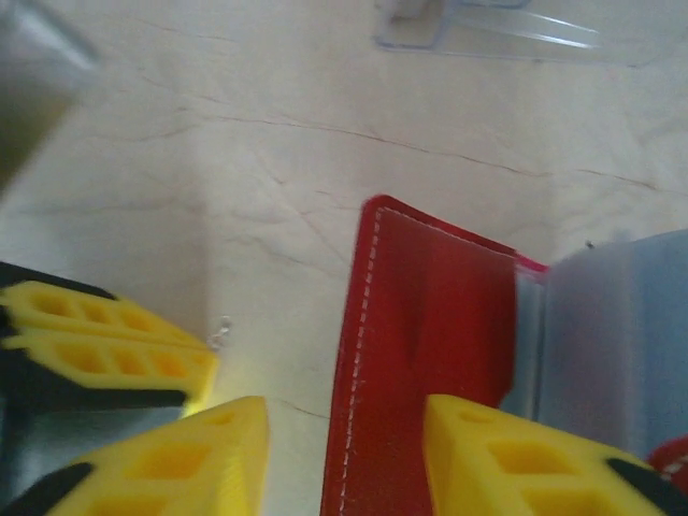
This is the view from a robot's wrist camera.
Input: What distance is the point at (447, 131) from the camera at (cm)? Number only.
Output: 15.5
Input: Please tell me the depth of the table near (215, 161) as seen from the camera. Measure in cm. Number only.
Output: 15.8
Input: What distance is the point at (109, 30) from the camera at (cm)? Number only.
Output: 17.0
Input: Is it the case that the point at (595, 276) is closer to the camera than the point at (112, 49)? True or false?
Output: True.
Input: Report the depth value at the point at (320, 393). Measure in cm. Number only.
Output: 14.1
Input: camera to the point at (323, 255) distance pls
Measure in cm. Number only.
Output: 15.0
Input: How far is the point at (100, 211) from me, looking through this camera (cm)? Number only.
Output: 15.7
